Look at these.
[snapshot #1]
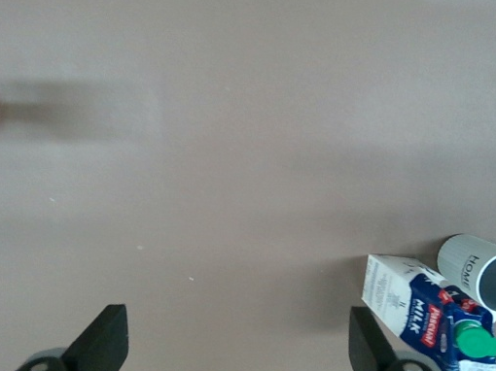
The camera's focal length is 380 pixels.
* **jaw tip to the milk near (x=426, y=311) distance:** 0.322 m
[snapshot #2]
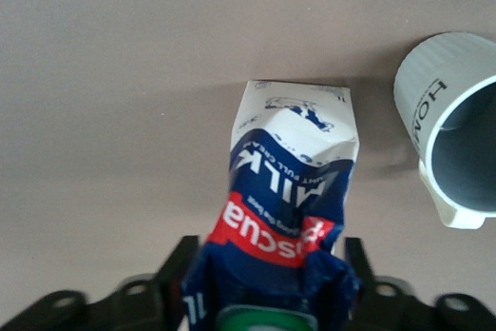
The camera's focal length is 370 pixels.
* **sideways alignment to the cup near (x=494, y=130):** 0.144 m right
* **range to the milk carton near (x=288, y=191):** 0.145 m
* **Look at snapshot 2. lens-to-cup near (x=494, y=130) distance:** 0.243 m
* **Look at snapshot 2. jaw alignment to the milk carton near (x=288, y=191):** 0.008 m right, 0.039 m up
